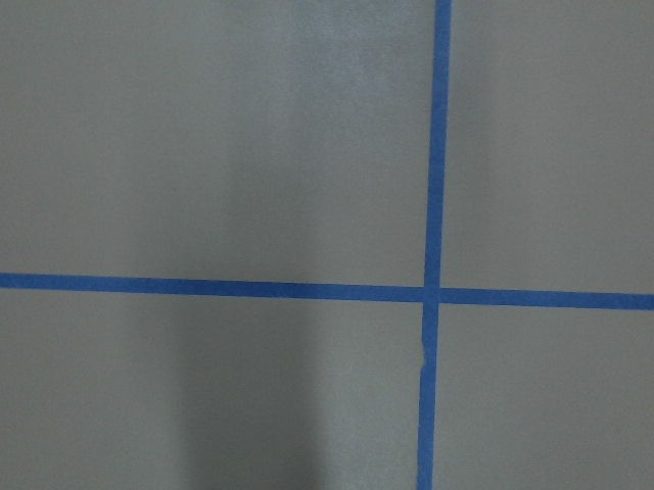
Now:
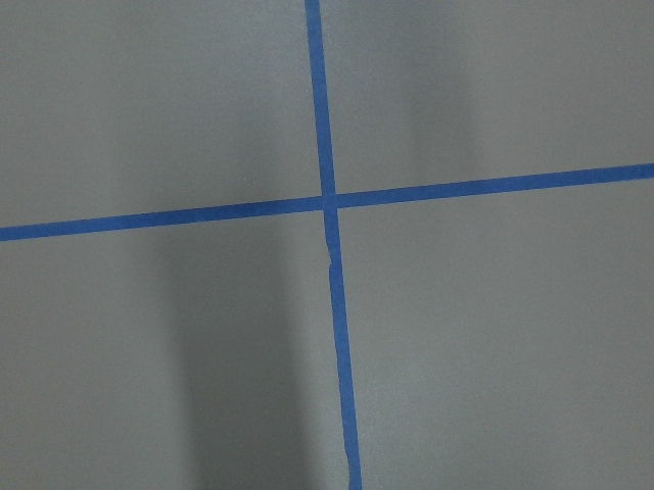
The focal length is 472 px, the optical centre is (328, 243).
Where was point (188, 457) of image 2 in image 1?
out of view
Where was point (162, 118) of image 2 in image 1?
[257, 180]
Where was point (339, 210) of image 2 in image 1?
[441, 306]
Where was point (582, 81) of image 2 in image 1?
out of view
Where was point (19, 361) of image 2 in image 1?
[55, 429]
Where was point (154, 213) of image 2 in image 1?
[233, 283]
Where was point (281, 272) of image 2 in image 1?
[367, 366]
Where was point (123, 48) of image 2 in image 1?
[223, 97]
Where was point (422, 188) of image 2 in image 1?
[537, 293]
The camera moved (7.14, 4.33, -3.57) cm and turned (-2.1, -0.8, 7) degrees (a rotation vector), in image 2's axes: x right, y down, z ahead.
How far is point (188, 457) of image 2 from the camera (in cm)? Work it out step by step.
Same point in image 1: out of view, so can't triangulate
Estimated depth ≈ 35.0 cm
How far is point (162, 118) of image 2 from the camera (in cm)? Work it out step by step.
Same point in image 1: (257, 180)
Lens distortion: small
Without the rotation = (257, 180) rotated by (2.1, 0.8, -7) degrees = (255, 171)
Parallax in x = 255 − 162 = 93 px
Pixels from centre = 255 − 328 = -73 px
Depth = (focal length × move right − pixels from centre × move ahead) ÷ parallax = (472 × 7.14 − (-73) × (-3.57)) ÷ 93 = (3370.08 − 260.61) ÷ 93 = 3109.47 ÷ 93 = 33.4 cm
